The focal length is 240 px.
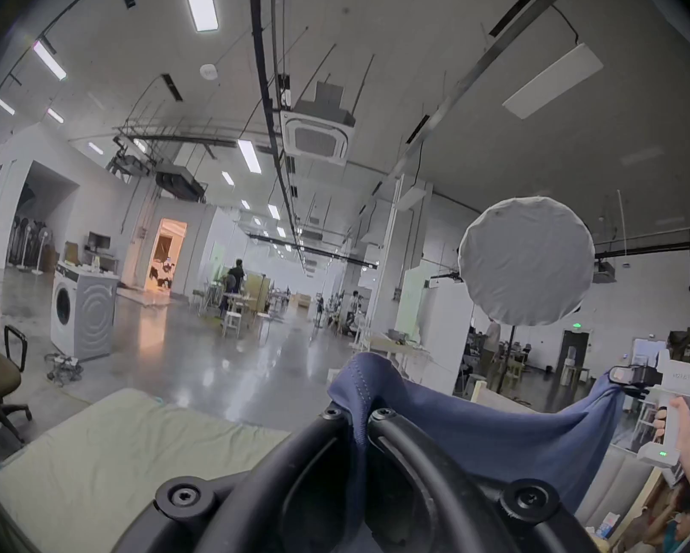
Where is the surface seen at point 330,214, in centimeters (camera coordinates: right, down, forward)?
(-51.5, -215.6, 832.8)

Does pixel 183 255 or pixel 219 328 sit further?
pixel 183 255

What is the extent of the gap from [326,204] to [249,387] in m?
6.802

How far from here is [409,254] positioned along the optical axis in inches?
254.06

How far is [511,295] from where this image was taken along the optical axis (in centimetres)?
121.4

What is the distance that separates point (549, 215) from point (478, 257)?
18.64 inches

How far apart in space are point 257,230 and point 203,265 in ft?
7.106

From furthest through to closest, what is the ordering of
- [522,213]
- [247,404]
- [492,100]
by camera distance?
[492,100]
[247,404]
[522,213]

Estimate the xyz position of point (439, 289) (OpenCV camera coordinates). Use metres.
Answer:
(1.584, 0.214, 3.862)

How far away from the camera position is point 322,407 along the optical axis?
94.88 inches

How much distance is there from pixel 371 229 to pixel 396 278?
211.5cm

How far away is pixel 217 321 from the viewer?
16.692ft

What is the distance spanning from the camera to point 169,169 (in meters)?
5.000

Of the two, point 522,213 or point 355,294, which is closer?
point 522,213

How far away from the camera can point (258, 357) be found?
3580 mm

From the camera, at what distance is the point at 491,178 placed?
5151mm

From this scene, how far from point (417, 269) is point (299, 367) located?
278.0cm

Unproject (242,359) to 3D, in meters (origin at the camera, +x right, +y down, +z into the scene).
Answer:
(-1.550, 1.211, 3.296)

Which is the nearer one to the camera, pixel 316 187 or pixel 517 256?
pixel 517 256

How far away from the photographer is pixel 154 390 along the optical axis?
1.621m

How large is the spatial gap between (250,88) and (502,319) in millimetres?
5787

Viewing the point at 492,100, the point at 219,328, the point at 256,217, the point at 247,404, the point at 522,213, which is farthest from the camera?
the point at 256,217

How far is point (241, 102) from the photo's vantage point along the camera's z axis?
168.59 inches
